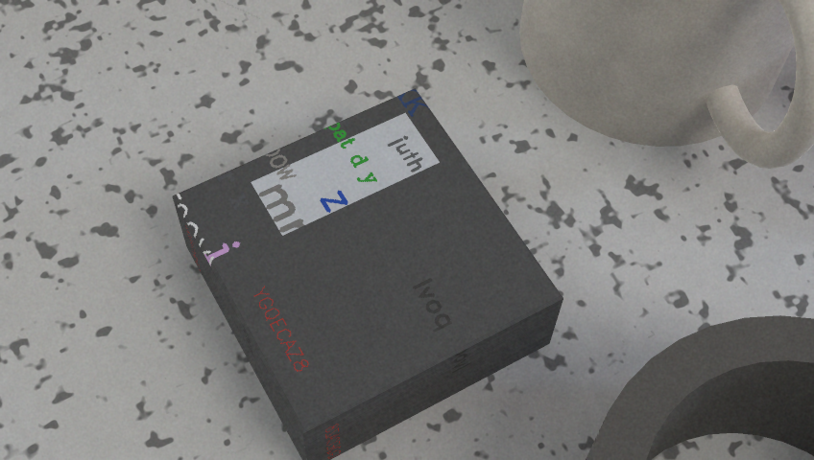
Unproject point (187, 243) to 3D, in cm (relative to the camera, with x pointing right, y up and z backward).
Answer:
(-6.2, -0.4, -33.0)

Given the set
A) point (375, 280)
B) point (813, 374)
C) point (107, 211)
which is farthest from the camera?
point (107, 211)

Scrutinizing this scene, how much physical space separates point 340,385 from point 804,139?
133 mm

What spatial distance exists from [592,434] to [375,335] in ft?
0.219

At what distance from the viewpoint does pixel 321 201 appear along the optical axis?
0.311 m

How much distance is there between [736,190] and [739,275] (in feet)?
0.096

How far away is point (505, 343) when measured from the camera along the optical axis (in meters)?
0.303

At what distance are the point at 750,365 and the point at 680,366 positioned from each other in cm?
1.7

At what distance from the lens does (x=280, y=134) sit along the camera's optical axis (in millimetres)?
357

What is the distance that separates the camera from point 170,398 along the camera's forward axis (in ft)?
1.028

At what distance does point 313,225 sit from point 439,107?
76mm

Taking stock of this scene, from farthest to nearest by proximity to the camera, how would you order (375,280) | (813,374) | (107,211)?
(107,211)
(375,280)
(813,374)

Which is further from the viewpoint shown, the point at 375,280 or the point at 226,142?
the point at 226,142

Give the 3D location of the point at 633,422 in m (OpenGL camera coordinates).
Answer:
(0.051, -0.043, -0.262)

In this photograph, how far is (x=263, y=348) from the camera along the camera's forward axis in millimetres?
289

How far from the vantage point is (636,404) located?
0.867 feet

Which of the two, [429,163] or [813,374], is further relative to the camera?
[429,163]

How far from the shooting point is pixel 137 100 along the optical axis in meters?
0.363

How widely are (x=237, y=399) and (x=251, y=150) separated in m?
0.081

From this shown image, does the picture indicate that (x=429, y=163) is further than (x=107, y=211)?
No

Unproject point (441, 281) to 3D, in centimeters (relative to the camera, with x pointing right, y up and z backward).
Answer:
(0.9, -1.3, -30.0)

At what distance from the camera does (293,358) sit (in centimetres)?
28.8

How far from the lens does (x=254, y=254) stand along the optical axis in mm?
302
